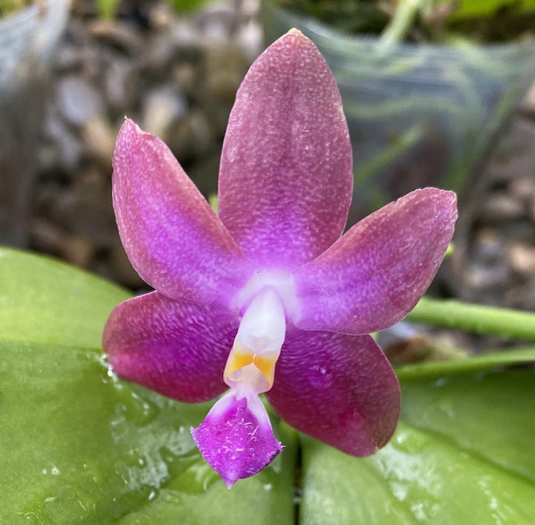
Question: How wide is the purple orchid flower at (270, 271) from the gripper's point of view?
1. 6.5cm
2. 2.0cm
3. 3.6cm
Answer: 3.

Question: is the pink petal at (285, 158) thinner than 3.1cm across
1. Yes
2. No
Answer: 1.

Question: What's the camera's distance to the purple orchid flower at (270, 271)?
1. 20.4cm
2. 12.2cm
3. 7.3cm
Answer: 2.

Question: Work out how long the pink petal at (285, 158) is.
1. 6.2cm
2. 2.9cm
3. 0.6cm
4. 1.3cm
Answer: 2.

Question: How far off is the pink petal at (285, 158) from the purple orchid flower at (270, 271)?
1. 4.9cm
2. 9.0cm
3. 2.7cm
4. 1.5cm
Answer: 4.

